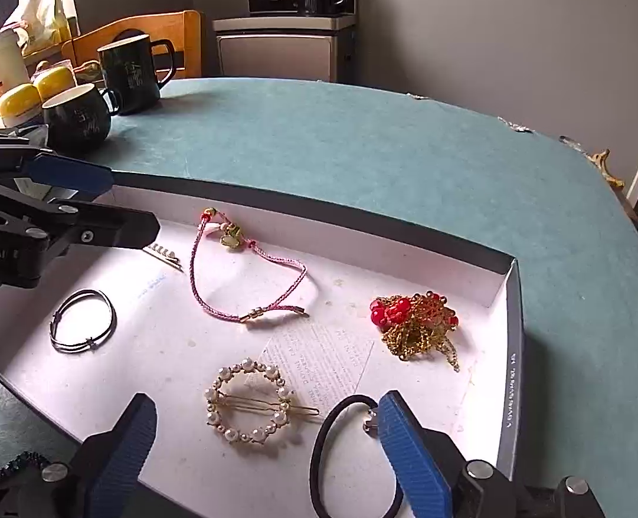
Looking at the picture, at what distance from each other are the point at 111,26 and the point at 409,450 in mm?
988

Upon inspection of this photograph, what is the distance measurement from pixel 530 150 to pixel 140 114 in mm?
544

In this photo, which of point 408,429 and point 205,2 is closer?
point 408,429

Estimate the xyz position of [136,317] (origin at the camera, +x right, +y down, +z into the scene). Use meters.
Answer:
(-0.104, 0.032, 0.188)

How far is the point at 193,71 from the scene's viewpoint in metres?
0.685

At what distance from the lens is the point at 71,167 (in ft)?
0.572

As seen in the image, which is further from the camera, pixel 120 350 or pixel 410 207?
pixel 410 207

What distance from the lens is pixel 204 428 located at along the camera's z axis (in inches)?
5.68

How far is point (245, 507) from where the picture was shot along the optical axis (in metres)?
0.119

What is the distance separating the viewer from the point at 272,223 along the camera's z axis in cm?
22.8

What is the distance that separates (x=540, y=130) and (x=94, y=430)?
1.561m

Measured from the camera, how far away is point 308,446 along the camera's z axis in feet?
0.465

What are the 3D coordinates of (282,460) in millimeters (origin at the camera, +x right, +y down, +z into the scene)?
(-13, 85, 136)

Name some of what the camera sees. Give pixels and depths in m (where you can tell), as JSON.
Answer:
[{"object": "round pearl clip", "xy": [251, 407], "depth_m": 0.152}, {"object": "black hair tie", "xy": [345, 481]}, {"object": "pink cord bracelet", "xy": [245, 281]}, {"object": "shallow white box", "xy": [513, 334], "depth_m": 0.152}, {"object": "thin metal bangle", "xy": [84, 321]}, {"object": "red-and-gold chain", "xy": [415, 321]}]

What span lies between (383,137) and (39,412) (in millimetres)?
389

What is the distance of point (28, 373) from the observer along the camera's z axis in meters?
0.152

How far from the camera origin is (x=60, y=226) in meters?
0.109

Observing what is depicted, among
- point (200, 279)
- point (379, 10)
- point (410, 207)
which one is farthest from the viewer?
point (379, 10)
